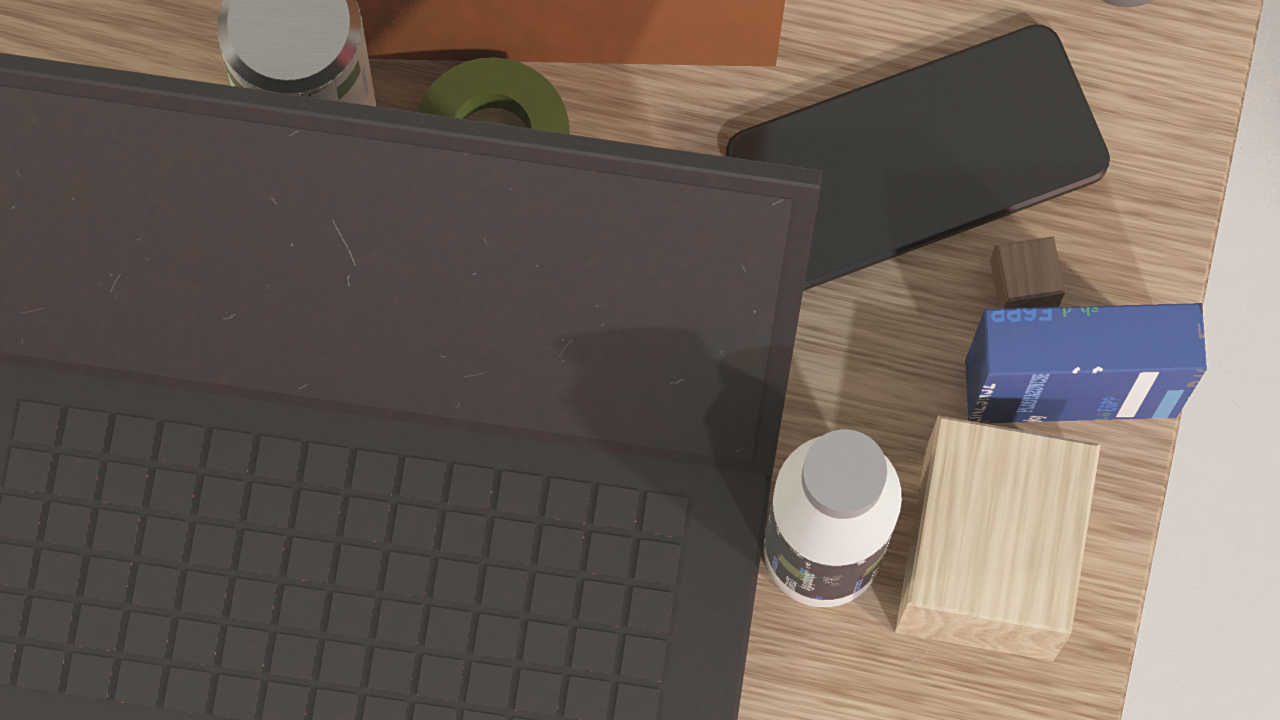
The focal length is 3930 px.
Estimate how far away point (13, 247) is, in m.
1.464
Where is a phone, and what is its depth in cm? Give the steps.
Pixel: (936, 149)
Edges: (888, 77), (947, 237)
Span in pixels = sqrt((947 - 888)^2 + (237 - 77)^2) = 171 px
Real span: about 7.0 cm
Depth = focal length * real span / span in pixels = 3930 * 7.0 / 171 = 160.9 cm
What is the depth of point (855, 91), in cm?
157.4
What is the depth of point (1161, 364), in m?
1.473
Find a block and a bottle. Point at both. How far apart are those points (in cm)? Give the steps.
Block: at (1027, 274), depth: about 154.0 cm
Bottle: at (831, 518), depth: about 141.5 cm
Difference in the image plane: about 12.3 cm
Depth difference = 154.0 - 141.5 = 12.5 cm
Total distance = sqrt(difference in the image plane^2 + depth difference^2) = sqrt(12.3^2 + 12.5^2) = 17.5 cm
